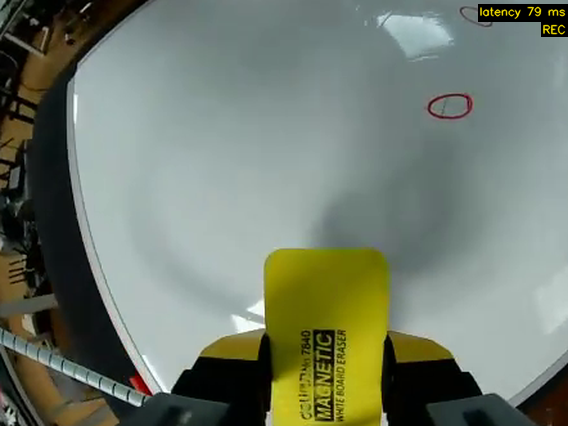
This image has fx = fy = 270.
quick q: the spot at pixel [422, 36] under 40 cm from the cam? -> Yes.
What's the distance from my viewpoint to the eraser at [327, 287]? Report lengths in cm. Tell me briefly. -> Depth: 9.5 cm.
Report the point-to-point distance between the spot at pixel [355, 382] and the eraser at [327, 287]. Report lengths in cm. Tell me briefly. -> 4.0 cm
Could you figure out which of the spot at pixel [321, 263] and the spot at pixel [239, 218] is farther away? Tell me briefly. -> Probably the spot at pixel [239, 218].
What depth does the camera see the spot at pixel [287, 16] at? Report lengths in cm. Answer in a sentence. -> The spot at pixel [287, 16] sits about 19.6 cm away.
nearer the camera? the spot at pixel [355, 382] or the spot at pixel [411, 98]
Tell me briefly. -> Looks like the spot at pixel [355, 382].
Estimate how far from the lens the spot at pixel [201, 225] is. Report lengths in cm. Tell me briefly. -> 19.8 cm from the camera.
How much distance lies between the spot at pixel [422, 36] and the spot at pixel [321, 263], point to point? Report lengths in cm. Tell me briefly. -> 20.6 cm or so.
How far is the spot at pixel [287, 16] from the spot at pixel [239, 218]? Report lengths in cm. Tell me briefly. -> 18.0 cm
